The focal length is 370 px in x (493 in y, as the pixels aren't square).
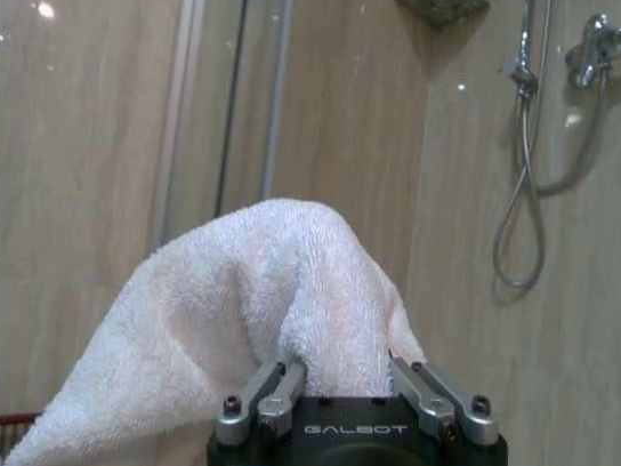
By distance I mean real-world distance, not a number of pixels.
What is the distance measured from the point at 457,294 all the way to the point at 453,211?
20.5cm

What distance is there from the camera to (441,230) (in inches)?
48.63

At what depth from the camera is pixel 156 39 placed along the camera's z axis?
89.1cm

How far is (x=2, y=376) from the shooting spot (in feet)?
2.472

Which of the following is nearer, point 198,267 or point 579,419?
point 198,267

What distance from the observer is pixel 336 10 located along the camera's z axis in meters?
1.156

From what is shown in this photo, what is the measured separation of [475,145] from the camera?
117.4 centimetres

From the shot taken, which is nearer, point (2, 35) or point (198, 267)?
point (198, 267)

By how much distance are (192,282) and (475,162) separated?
1158 mm

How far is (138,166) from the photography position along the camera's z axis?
0.877 metres

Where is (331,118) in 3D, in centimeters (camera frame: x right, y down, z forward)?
(6.9, -27.0, 115.9)

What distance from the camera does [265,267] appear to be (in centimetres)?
18.6

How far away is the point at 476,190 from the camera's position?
1.148m

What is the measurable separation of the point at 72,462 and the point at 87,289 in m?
0.773

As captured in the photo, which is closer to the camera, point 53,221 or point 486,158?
point 53,221

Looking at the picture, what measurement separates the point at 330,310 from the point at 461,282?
3.543 ft

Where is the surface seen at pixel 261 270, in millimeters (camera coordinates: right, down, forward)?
(-24, 14, 186)
